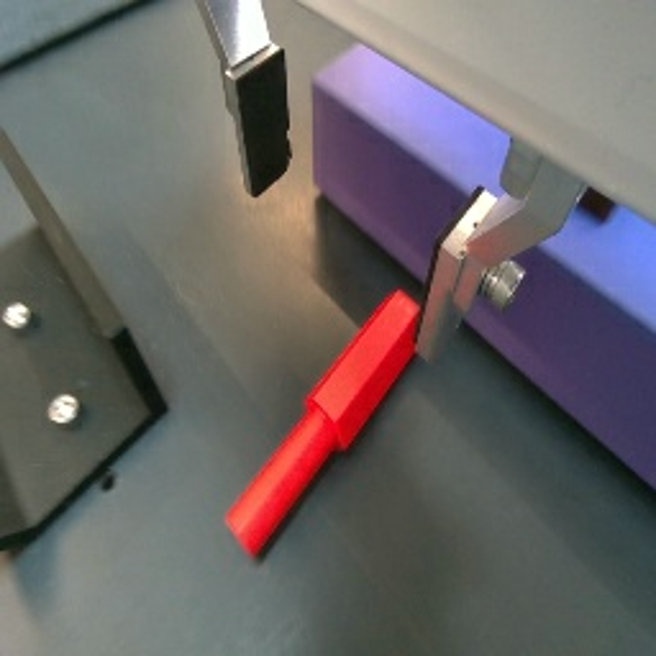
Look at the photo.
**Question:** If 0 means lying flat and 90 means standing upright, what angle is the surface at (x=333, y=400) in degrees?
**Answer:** 2

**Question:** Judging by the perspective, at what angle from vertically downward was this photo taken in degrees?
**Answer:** 35

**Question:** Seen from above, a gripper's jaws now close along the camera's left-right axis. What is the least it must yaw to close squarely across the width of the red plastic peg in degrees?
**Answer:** 42

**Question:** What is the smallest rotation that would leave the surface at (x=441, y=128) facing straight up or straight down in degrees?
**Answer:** 0

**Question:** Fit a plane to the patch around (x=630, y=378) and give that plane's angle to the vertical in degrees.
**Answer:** 0

